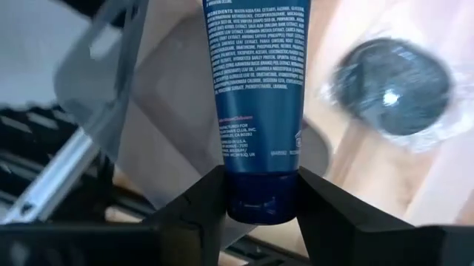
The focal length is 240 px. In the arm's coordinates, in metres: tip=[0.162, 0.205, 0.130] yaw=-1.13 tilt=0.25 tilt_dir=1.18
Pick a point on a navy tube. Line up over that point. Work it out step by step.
Navy tube: at (258, 103)
Spot straight below the gripper: (260, 175)
Offset right in the image ≈ 0.000 m
Offset up in the image ≈ 0.033 m
Image right, in the arm's axes = (cos(yaw), sin(yaw)) = (cos(-1.13), sin(-1.13)) = (0.427, -0.904)
Image up, in the arm's axes = (-sin(yaw), cos(yaw)) = (0.904, 0.427)
Move = offset right · image right + offset up · image up = 0.000 · (0.427, -0.904) + 0.033 · (0.904, 0.427) = (0.030, 0.014) m
Target = tip + move = (0.162, 0.205) + (0.030, 0.014) = (0.192, 0.219) m
Length of the move = √(0.030² + 0.014²) = 0.033 m
Lined up already (within 0.02 m)? 0.033 ≥ 0.02, so no
